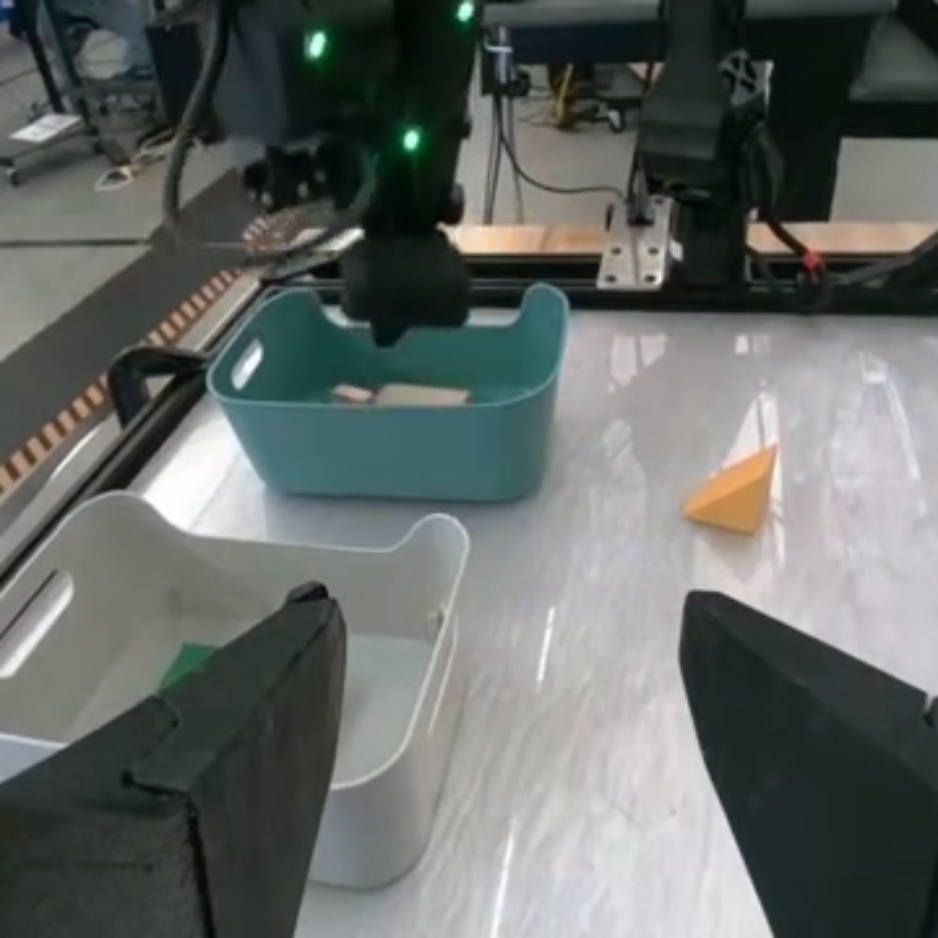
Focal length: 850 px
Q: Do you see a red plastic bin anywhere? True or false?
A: false
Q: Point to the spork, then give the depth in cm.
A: I can't answer that: there isn't a spork in the photo.
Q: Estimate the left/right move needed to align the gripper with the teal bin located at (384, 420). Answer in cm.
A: left: 4.3 centimeters
